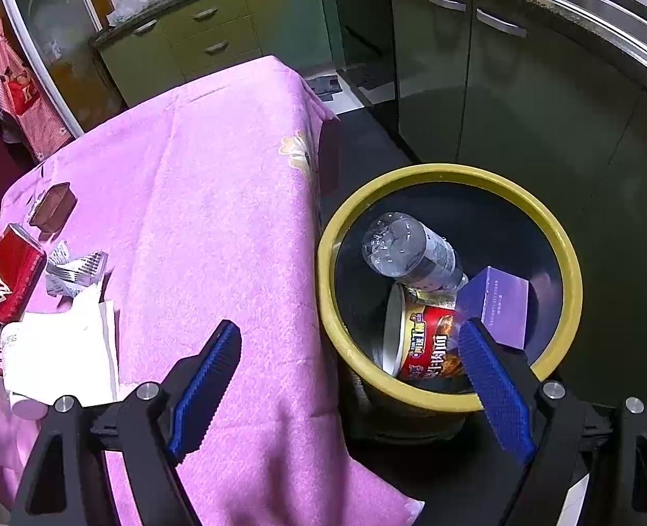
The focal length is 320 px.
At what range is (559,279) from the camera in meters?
0.229

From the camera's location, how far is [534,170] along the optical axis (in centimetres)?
52.4

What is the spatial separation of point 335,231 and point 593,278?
1.717 ft

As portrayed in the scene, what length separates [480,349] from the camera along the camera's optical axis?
9.2cm

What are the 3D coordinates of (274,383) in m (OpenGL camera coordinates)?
(-0.029, -0.069, -0.175)

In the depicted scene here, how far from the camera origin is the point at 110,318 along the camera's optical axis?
0.208m

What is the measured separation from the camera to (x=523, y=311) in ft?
0.887

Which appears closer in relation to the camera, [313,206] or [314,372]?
[314,372]

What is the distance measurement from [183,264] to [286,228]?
0.085m

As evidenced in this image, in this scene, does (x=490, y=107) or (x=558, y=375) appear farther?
(x=558, y=375)

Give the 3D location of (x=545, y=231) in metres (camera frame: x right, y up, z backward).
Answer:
(0.206, 0.026, -0.247)

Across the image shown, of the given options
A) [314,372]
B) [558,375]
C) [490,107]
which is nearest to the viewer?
[314,372]

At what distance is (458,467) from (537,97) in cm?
84.9

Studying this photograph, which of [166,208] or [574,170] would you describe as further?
[574,170]

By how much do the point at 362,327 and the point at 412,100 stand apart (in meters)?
0.929

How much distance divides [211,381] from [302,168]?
21.2cm

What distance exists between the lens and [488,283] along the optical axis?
0.925ft

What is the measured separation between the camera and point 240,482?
0.147 m

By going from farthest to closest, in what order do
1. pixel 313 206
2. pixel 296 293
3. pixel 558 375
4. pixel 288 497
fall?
pixel 558 375 → pixel 313 206 → pixel 296 293 → pixel 288 497

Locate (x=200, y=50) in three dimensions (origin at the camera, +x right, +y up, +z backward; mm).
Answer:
(-699, 1137, -1384)

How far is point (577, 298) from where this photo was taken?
0.200m

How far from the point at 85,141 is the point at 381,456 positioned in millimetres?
919

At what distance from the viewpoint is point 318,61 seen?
1.658 metres
